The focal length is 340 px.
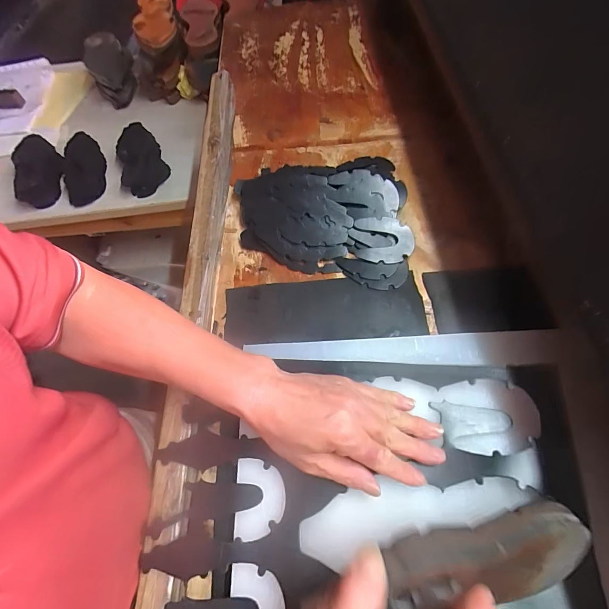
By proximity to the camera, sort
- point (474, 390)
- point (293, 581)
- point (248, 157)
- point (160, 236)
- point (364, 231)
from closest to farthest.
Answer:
point (293, 581) < point (474, 390) < point (364, 231) < point (248, 157) < point (160, 236)

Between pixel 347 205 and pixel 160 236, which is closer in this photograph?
pixel 347 205

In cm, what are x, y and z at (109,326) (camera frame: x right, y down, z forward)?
(-17.3, 1.9, 30.4)

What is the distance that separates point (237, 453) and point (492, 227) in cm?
48.3

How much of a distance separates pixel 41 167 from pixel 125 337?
30.69 inches

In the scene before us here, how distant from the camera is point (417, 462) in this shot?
0.304m

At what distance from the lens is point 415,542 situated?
0.224 m

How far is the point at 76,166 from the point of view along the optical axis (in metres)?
0.825

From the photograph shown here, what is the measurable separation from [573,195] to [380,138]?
294 millimetres

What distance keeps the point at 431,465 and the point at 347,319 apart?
0.555 ft

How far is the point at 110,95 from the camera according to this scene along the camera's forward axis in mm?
990

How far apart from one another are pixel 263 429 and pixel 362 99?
23.09 inches

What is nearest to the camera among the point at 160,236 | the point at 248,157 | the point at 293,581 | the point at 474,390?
the point at 293,581

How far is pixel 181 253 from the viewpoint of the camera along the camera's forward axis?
133.8 centimetres

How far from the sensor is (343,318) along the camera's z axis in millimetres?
400

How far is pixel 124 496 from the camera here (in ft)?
0.954

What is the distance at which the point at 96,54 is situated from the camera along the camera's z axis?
3.228ft

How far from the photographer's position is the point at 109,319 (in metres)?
0.305

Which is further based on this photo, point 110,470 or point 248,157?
point 248,157

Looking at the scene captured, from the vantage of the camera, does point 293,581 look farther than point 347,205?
No

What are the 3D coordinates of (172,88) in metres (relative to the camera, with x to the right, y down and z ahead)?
(-0.373, -0.610, 0.964)

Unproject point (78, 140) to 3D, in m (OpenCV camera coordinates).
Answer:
(-0.576, -0.418, 0.870)

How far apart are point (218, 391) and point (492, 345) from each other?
11.07 inches
